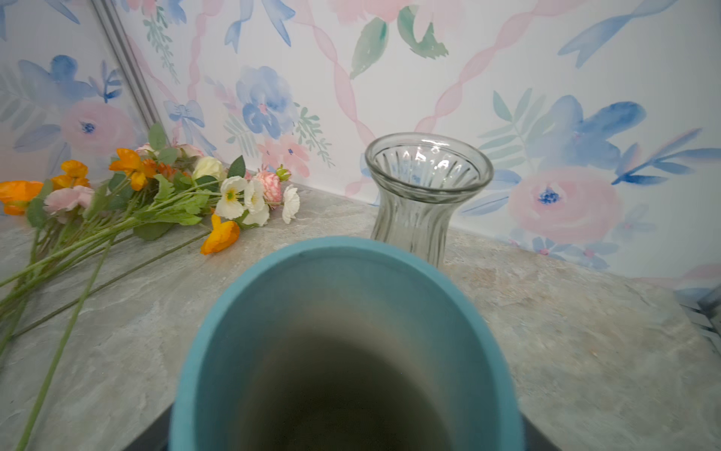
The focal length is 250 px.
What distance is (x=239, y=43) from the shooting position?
493 mm

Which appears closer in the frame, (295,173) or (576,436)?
(576,436)

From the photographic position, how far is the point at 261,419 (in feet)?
0.210

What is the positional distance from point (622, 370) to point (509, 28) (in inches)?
16.08

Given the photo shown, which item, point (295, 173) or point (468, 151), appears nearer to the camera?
point (468, 151)

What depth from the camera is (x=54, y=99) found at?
1.789 feet

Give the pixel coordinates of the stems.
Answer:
[104, 233]

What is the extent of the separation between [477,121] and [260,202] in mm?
374

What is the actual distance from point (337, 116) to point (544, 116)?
32.6cm

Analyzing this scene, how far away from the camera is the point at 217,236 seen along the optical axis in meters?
0.406

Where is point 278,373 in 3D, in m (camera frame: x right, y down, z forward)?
(-0.023, 0.052, 0.094)

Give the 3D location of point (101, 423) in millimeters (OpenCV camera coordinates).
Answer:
(-238, 186, 252)

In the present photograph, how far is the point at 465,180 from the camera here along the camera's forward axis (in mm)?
193

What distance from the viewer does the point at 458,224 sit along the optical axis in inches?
19.33

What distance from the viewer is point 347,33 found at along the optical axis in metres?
0.406

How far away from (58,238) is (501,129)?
0.741m

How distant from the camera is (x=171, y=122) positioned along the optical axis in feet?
2.308

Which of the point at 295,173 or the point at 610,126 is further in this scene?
the point at 295,173
